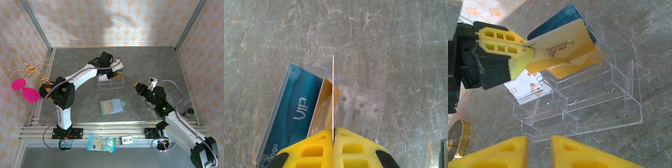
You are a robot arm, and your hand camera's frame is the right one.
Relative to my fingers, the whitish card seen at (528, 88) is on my left.
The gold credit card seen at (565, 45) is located 7 inches from the end effector's fingertips.
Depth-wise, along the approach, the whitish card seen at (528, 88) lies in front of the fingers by 9 inches.
